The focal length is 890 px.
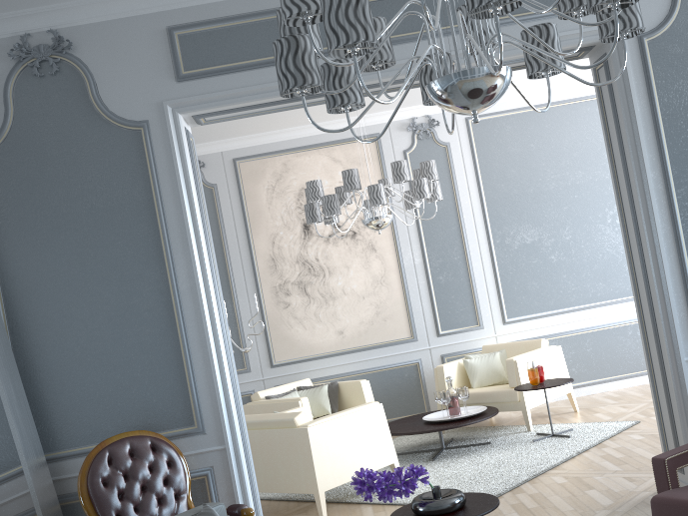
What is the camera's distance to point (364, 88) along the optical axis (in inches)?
81.5

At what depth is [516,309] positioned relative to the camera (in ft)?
25.3

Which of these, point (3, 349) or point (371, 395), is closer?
point (3, 349)

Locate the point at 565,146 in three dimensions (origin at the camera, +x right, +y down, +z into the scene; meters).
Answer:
(1.95, -0.98, 7.79)

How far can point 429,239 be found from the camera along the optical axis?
25.3 ft

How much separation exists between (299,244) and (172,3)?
3.78m

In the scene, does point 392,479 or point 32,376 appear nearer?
point 392,479

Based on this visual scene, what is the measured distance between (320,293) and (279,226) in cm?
69

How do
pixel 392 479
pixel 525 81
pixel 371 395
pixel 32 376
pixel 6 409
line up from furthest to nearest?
pixel 525 81, pixel 371 395, pixel 32 376, pixel 6 409, pixel 392 479

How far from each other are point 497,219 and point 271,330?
220 centimetres

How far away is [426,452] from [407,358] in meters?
1.39

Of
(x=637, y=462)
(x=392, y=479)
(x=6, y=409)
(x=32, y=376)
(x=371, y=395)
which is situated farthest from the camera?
(x=371, y=395)

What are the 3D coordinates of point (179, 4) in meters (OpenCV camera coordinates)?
(-0.75, -1.15, 4.07)

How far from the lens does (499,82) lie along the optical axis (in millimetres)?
2302

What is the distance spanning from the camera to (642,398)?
7020 mm

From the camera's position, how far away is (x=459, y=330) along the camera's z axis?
7.67 meters

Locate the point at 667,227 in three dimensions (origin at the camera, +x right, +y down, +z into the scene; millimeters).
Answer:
(1497, -143, 4087)

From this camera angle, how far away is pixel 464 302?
25.2ft

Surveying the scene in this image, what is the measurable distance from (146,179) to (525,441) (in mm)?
3422

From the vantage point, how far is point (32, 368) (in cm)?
399

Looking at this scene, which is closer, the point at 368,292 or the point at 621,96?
the point at 621,96

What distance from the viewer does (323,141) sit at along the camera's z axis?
7737 mm

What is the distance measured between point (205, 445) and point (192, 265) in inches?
32.1
